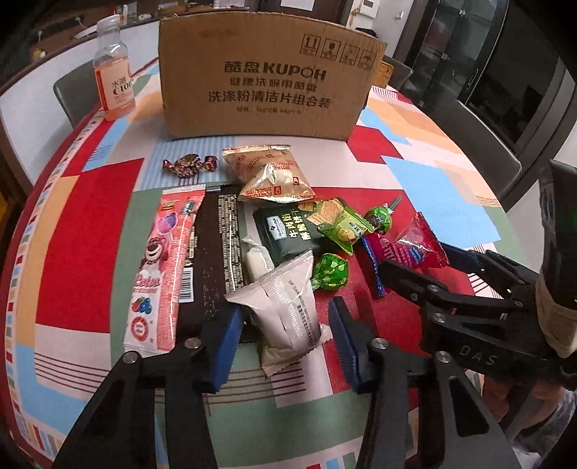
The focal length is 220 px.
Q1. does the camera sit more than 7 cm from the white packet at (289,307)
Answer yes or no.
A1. yes

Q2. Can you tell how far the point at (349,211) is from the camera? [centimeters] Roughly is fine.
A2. 18 cm

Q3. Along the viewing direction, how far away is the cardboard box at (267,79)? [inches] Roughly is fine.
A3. 7 in

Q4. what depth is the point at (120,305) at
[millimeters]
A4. 123 mm

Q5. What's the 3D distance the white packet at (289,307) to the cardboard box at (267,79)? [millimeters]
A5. 211 mm

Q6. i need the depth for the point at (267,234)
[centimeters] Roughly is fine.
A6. 16 cm

